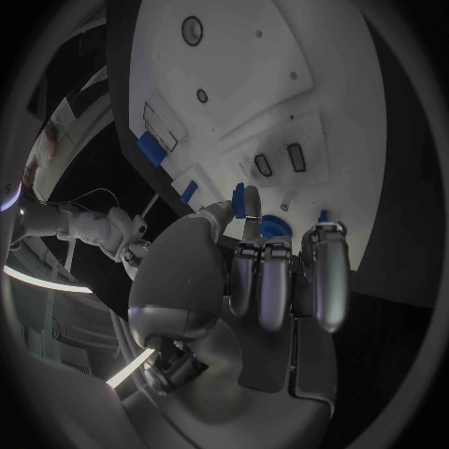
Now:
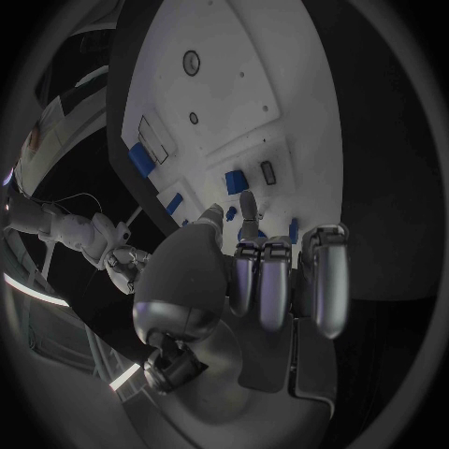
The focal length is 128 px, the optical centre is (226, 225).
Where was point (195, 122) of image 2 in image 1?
[205, 100]
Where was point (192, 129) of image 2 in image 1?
[201, 109]
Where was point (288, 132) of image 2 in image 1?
[322, 107]
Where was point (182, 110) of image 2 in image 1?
[188, 89]
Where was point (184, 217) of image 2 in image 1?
[201, 205]
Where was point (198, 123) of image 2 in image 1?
[208, 102]
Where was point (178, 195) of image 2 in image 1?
[192, 182]
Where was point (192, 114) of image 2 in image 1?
[200, 91]
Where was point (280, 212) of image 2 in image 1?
[307, 203]
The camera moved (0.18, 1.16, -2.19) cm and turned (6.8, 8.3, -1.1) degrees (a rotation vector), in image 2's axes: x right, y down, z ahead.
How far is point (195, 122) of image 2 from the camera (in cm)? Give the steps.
In image 1: (205, 100)
Lens distortion: too large to triangulate
Depth by eye ≈ 13.2 cm
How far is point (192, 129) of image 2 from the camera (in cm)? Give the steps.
In image 1: (201, 109)
Lens distortion: too large to triangulate
Depth by eye ≈ 14.1 cm
